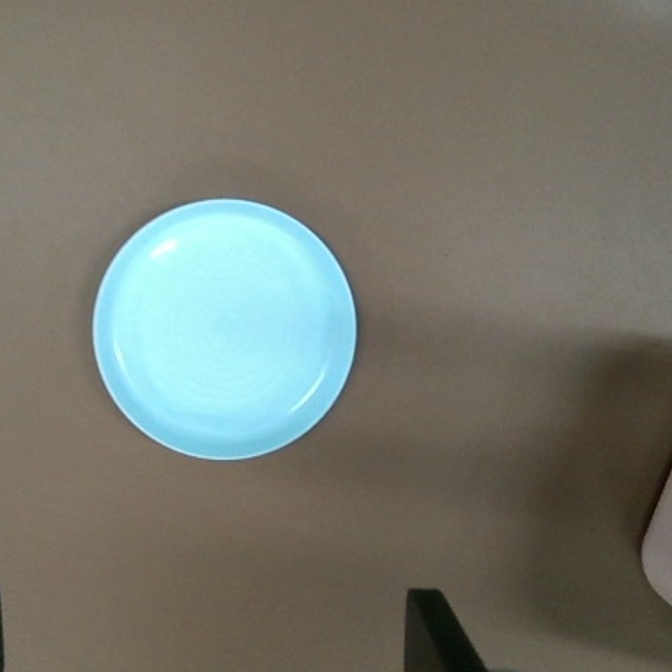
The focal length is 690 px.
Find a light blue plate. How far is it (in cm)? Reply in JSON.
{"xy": [223, 335], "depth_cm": 49.7}
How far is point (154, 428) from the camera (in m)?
0.50
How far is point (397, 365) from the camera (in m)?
0.52
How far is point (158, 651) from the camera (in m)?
0.54
